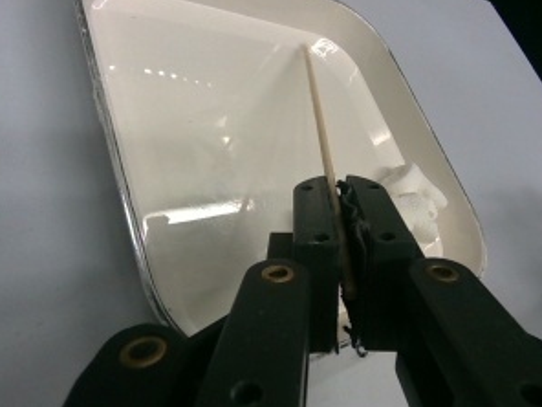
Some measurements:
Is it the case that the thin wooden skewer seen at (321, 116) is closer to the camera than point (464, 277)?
no

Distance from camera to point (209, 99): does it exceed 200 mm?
no

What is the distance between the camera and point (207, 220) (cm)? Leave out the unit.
12.5

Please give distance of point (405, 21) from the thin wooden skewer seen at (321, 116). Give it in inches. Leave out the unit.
6.9

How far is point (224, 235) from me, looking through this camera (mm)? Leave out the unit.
126

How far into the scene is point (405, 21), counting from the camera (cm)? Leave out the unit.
28.7

